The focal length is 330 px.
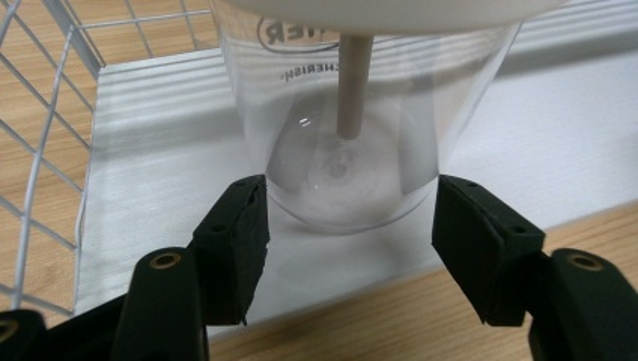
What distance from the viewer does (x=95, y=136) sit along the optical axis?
0.15m

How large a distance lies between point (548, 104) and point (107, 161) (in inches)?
8.31

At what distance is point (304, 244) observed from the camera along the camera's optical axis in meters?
0.12

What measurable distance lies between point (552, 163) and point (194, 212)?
0.15 metres

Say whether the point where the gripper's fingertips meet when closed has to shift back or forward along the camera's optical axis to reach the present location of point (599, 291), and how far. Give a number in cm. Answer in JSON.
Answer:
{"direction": "back", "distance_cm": 5.9}

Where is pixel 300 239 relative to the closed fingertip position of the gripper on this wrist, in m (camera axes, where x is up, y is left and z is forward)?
(-0.014, 0.016, 0.006)

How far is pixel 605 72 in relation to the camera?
179 mm

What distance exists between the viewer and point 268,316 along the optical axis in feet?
0.35

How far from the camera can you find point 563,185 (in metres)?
0.14

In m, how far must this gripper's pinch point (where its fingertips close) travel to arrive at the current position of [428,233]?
0.03

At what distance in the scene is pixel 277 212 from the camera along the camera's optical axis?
11.3cm

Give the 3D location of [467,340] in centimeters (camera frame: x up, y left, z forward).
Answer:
(-5.8, -5.4, 11.8)

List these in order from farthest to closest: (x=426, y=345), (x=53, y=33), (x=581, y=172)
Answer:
1. (x=53, y=33)
2. (x=581, y=172)
3. (x=426, y=345)

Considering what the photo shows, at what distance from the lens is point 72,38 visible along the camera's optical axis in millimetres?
163

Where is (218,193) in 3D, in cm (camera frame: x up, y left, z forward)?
(-0.5, 4.1, 13.2)

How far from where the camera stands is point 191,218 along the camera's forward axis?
12.6cm

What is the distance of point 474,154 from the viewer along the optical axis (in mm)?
145

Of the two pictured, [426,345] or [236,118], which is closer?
[426,345]

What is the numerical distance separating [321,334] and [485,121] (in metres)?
0.12

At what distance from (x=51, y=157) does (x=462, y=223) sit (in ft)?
0.62

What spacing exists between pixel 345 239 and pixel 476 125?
0.293 ft

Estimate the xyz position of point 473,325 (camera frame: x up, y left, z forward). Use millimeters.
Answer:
(-54, -57, 121)

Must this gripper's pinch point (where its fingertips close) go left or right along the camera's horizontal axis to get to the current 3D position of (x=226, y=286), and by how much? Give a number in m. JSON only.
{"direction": "left", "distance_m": 0.029}

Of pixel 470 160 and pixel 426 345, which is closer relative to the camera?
pixel 426 345

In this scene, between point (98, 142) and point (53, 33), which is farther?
point (53, 33)

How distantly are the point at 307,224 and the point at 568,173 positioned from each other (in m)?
0.12

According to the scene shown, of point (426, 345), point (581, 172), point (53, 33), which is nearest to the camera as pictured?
point (426, 345)
